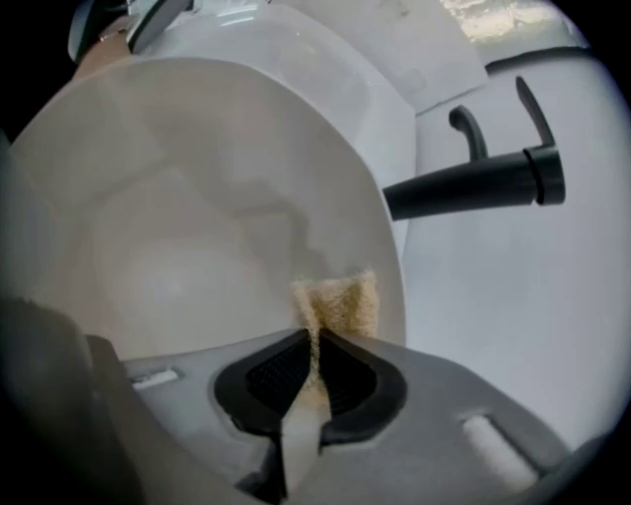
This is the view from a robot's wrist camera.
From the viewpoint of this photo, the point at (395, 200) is one hundred forty-two millimetres away.
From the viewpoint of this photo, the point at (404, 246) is one hundred ninety-seven millimetres away.
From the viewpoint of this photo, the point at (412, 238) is one hundred ninety-four millimetres away.
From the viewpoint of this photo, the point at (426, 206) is one hundred eighteen millimetres away.
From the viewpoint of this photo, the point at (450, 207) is one hundred two millimetres away.
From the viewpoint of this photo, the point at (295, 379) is eighty-six millimetres away.
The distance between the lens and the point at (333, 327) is one hundred twelve millimetres.
